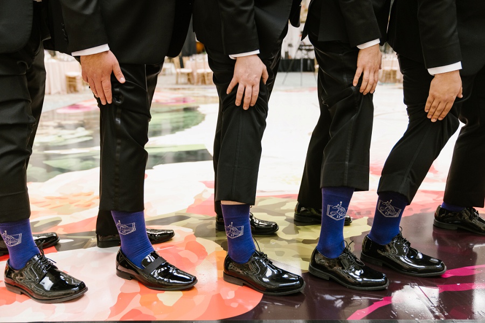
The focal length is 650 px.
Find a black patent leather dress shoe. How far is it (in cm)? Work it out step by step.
Position in the image: (401, 257)
Edges: (362, 246), (445, 270)
Span in pixels = √((445 − 362)² + (270 − 246)²) = 86 px
Actual span ≈ 28.7 cm
Distance = focal length × actual span ÷ span in pixels = 650 × 28.7 ÷ 86 = 216.9 cm
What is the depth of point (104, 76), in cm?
193.2
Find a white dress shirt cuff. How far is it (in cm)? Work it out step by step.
Position in the image: (91, 50)
Edges: (71, 54), (109, 47)
Span in pixels = √((109 − 71)² + (54 − 47)²) = 39 px
Actual span ≈ 11.2 cm
Distance = focal length × actual span ÷ span in pixels = 650 × 11.2 ÷ 39 = 186.7 cm
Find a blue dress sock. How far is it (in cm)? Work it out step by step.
Position in the image: (333, 220)
Edges: (328, 257), (338, 187)
Span in pixels = √((338 − 328)² + (257 − 187)²) = 71 px
Actual span ≈ 22.6 cm
Distance = focal length × actual span ÷ span in pixels = 650 × 22.6 ÷ 71 = 206.9 cm
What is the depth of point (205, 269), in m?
2.207
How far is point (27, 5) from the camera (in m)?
1.899
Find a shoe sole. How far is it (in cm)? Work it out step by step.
Position in the image: (394, 268)
Edges: (360, 258), (442, 273)
Span in pixels = √((442 − 360)² + (273 − 258)²) = 83 px
Actual span ≈ 28.5 cm
Distance = focal length × actual span ÷ span in pixels = 650 × 28.5 ÷ 83 = 223.2 cm
